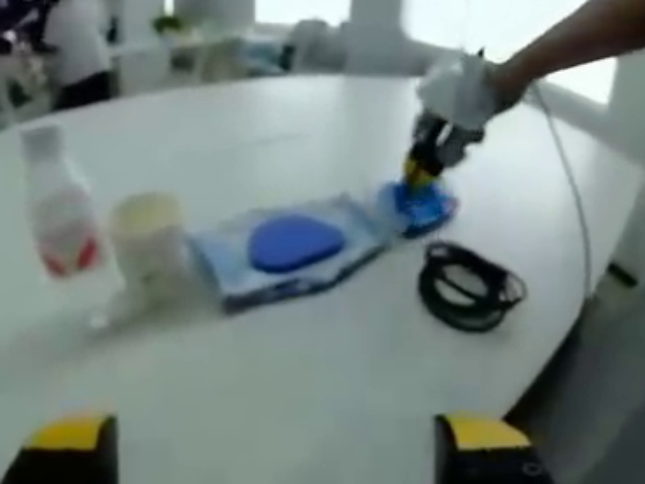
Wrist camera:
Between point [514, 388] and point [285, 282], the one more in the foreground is point [514, 388].
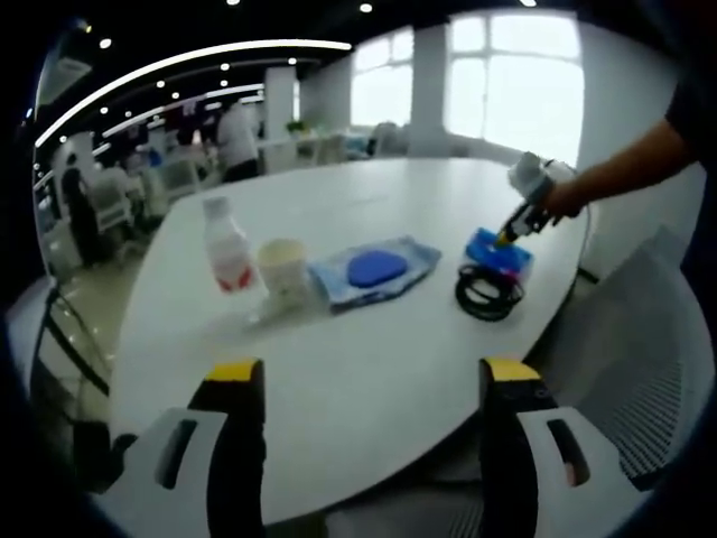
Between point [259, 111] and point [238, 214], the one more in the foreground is point [238, 214].
